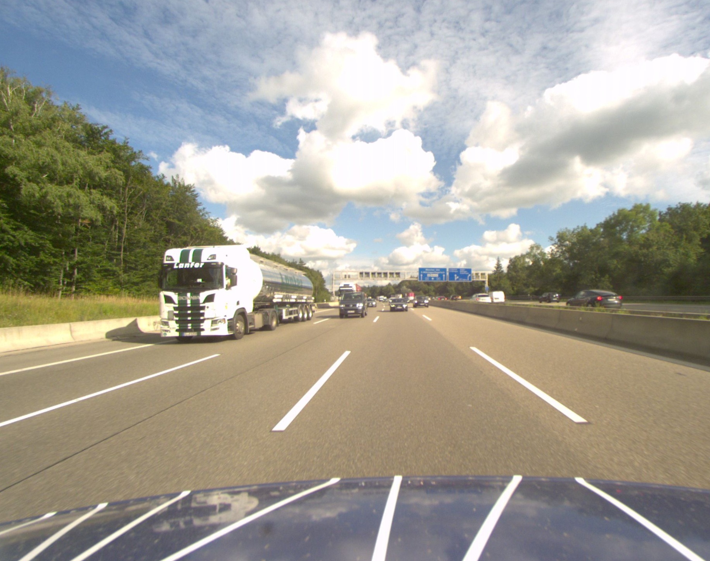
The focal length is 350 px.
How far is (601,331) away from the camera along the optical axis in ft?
33.7

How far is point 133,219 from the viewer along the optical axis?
4840 cm

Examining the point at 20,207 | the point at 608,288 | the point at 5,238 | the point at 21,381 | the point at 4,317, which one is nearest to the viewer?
the point at 21,381

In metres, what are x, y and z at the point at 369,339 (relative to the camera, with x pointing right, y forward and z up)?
(0.69, 13.65, -2.31)

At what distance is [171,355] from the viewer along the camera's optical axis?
38.4ft

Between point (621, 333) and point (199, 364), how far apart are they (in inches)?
469

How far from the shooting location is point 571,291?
60395mm

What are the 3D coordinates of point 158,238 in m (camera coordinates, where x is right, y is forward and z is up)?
(-28.03, 56.21, 5.81)

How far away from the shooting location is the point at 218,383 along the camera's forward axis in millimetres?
7469

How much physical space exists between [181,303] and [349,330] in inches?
290

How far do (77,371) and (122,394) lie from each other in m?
3.68

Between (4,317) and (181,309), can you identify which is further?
(4,317)

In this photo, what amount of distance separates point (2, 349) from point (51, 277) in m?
30.3

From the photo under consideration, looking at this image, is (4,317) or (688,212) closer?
(4,317)

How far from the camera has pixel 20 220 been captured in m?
31.0

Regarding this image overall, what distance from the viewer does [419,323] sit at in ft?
66.2

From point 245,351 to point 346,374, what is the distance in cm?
525

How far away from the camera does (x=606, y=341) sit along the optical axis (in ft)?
31.9

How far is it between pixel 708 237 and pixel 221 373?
8778 cm

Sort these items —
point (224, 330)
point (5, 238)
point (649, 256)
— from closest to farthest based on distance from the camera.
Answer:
point (224, 330) < point (5, 238) < point (649, 256)

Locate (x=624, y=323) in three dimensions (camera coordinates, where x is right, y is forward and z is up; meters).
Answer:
(7.84, 9.26, -1.24)

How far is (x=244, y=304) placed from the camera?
14994mm

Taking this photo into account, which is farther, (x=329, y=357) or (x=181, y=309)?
(x=181, y=309)
